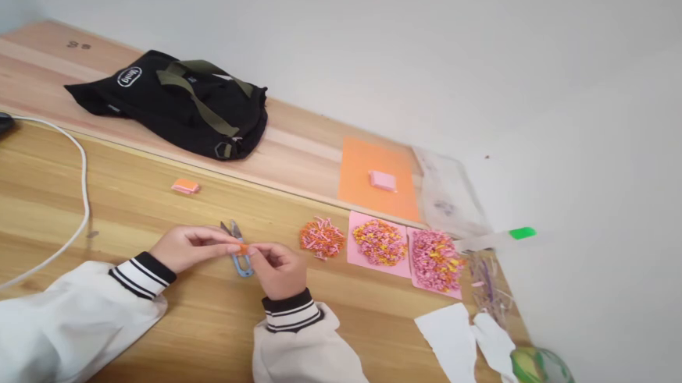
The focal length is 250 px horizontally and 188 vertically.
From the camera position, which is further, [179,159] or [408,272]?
[408,272]

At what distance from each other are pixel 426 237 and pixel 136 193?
53.1 centimetres

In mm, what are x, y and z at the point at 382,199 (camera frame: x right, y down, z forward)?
(85, 25, 589)

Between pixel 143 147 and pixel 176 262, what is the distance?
0.299 metres

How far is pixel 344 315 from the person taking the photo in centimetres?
35.2

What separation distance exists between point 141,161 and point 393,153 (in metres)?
0.603

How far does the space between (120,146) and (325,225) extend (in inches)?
15.39

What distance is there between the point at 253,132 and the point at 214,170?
0.483 feet

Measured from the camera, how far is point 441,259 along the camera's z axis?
50.2cm

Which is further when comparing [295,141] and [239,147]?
[295,141]

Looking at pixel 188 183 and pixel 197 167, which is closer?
pixel 188 183

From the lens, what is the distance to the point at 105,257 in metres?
0.236

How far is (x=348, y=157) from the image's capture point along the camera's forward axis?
64.0cm

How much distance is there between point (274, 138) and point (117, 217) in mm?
376

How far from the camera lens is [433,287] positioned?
47.9 centimetres

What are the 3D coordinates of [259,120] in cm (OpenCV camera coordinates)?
(-17.5, -20.1, 51.9)

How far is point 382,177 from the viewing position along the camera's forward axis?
63.5 centimetres

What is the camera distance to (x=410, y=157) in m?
0.767

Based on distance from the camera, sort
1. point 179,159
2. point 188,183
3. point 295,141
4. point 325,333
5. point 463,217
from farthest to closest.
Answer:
point 463,217 → point 295,141 → point 179,159 → point 188,183 → point 325,333

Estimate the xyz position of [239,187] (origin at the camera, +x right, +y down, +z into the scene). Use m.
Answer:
(-0.181, -0.011, 0.414)

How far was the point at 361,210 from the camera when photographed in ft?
1.720

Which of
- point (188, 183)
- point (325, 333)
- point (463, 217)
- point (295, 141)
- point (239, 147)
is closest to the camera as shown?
point (325, 333)

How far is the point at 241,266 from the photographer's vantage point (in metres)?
0.313
